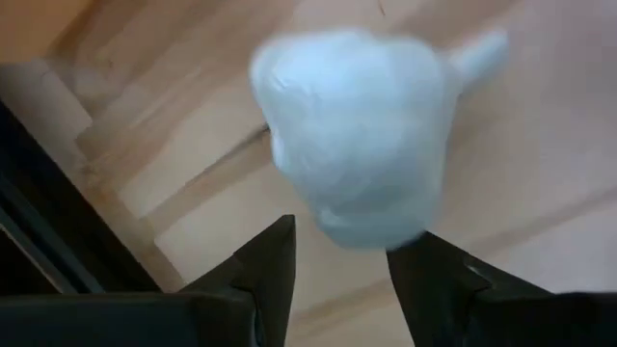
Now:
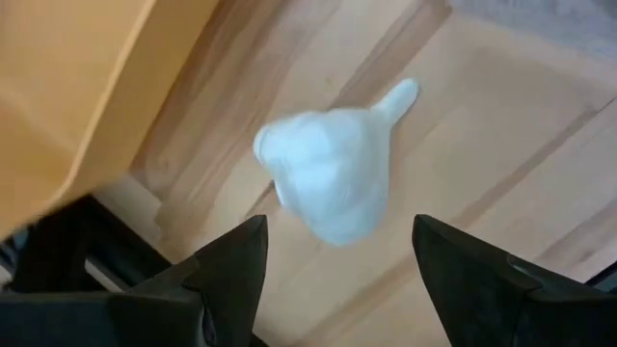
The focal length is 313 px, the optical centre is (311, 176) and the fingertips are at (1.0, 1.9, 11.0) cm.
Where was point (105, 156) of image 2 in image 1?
out of view
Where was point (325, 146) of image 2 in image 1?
[386, 89]
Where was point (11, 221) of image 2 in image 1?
out of view
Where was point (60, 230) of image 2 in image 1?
out of view
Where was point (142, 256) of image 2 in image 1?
[38, 182]
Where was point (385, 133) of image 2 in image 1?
[453, 100]
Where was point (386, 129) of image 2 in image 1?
[455, 95]
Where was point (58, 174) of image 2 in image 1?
out of view
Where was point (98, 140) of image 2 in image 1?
out of view
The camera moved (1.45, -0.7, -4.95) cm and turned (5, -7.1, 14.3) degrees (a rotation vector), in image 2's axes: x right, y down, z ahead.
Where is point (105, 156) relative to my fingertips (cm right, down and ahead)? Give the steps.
Same point in image 1: out of view, so can't triangulate
Estimated depth ≈ 14.5 cm
Right of the camera ≈ -9.7 cm
Down from the camera ≈ -1.0 cm
Offset = (right, down, depth) − fingertips = (-9.7, -1.0, 14.5) − (1.0, 1.9, 11.0) = (-10.7, -2.9, 3.5) cm
Between the fingers? no
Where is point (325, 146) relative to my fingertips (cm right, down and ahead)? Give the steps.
Same point in image 1: (386, 89)
Lens distortion: small
Without the rotation = (386, 89) rotated by (-5, 7.1, -14.3) degrees = (405, 94)
Shift in x = 405 − 325 = 80 px
Pixels from centre = 405 − 311 = 94 px
Depth = (focal length × move right − pixels from centre × move ahead) / shift = (313 × 1.45 − 94 × (-4.95)) / 80 = (453.85 − (-465.3)) / 80 = 919.15 / 80 = 11.5 cm
Right of the camera = (x − centre x) × depth / focal length = (325 − 311) × 11.5 / 313 = 0.5 cm
Down from the camera = (y − centre y) × depth / focal length = (146 − 176) × 11.5 / 313 = -1.1 cm
Offset = (right, down, depth) − fingertips = (0.5, -1.1, 11.5) − (1.0, 1.9, 11.0) = (-0.5, -3.0, 0.5) cm
Between the fingers? no
